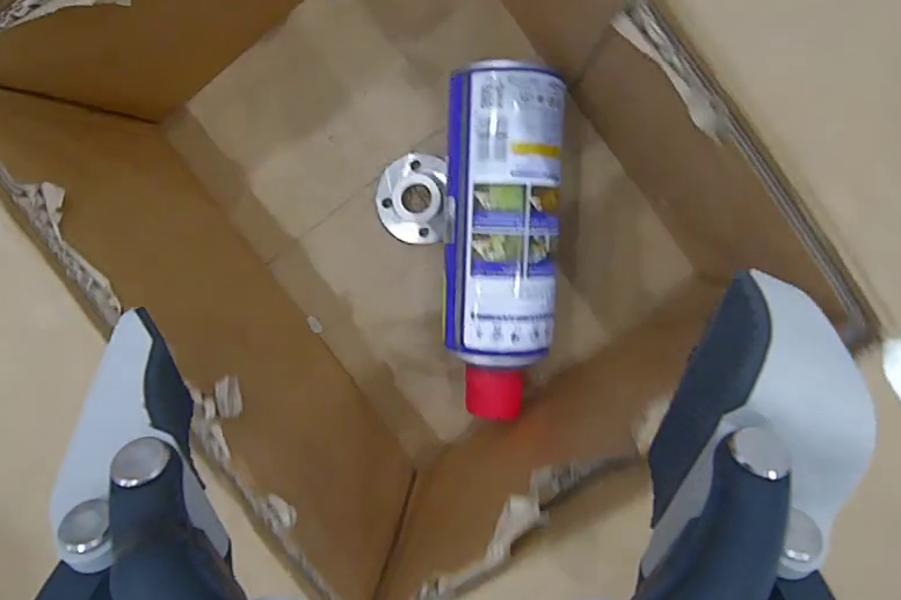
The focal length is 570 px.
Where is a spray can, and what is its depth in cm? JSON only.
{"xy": [502, 210], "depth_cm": 29.4}
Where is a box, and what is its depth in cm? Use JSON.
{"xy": [79, 170], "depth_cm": 26.1}
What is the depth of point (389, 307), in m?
0.370
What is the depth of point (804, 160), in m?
0.183
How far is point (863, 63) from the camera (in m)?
0.172
